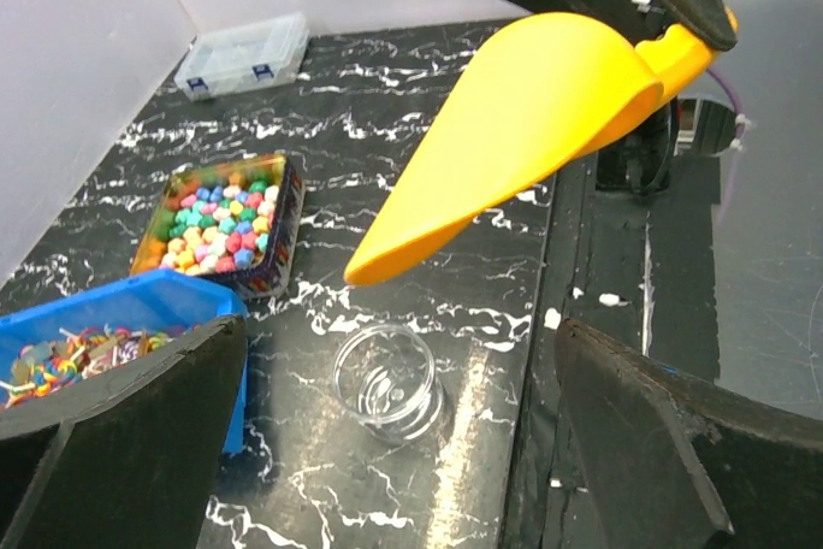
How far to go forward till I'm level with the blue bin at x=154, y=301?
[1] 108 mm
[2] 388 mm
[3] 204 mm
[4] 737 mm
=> 3
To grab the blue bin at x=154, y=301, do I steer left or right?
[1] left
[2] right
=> 1
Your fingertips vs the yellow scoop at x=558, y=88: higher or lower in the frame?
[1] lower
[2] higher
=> 1
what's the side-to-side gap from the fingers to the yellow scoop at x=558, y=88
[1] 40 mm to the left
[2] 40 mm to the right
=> 2
